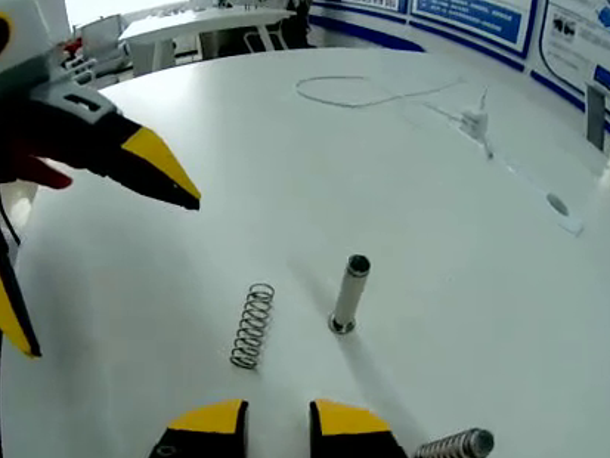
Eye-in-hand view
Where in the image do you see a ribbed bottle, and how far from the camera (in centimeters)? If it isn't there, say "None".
None

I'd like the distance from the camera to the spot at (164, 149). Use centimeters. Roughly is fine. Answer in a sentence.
Its depth is about 13 cm.

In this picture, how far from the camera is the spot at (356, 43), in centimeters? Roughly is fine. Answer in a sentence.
Its depth is about 299 cm.

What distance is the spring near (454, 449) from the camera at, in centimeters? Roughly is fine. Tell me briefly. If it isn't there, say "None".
About 9 cm from the camera.

